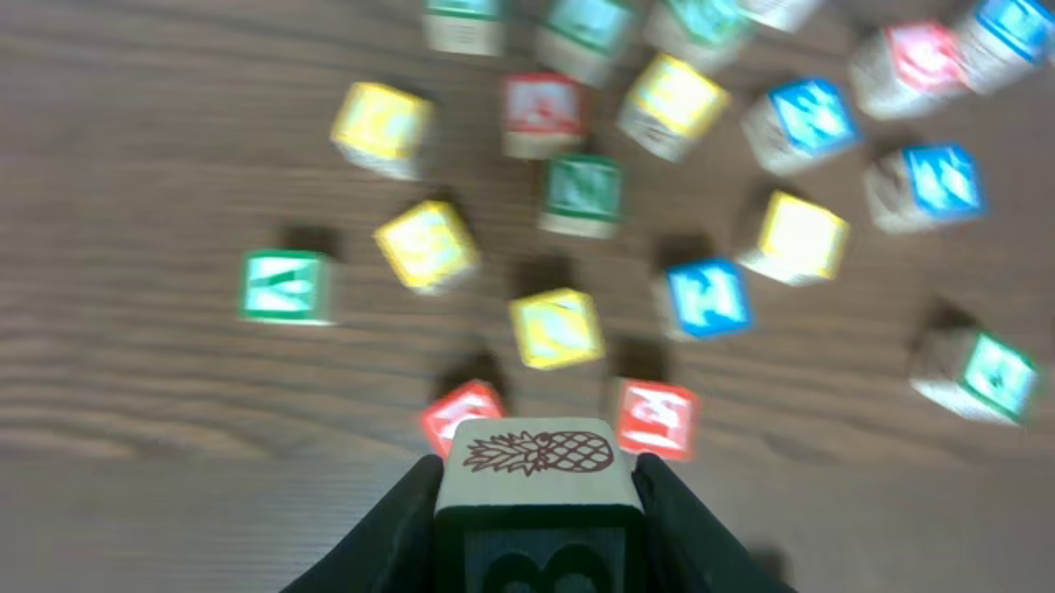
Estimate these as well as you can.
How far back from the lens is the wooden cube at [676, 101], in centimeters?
24.8
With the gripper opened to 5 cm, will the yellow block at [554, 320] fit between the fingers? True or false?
True.
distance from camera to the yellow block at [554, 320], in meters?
0.234
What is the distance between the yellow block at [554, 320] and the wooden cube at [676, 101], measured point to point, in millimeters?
117
